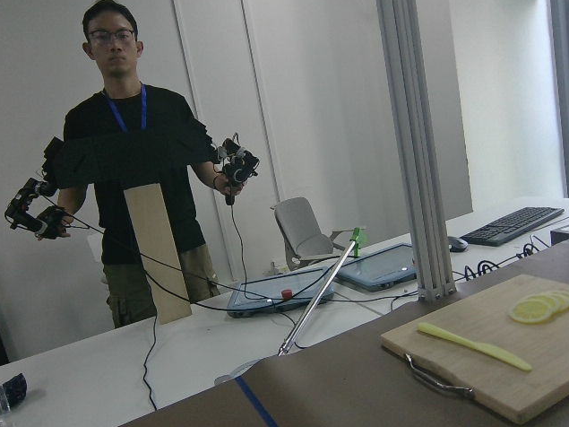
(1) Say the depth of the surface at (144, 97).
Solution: 159.9 cm
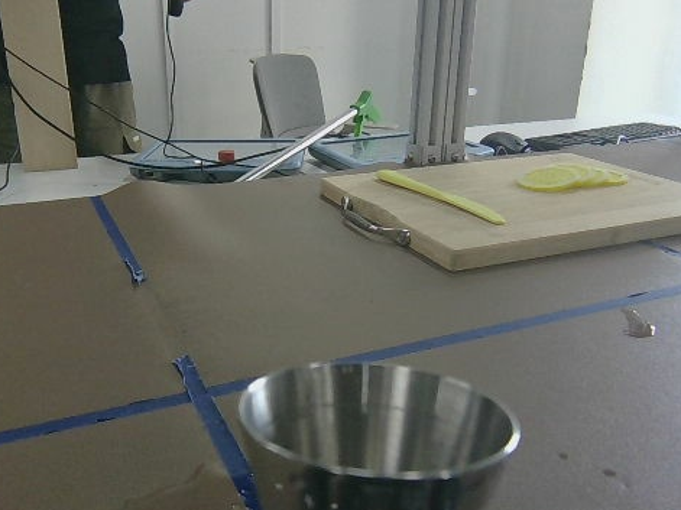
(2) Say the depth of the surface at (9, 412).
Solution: 31.6 cm
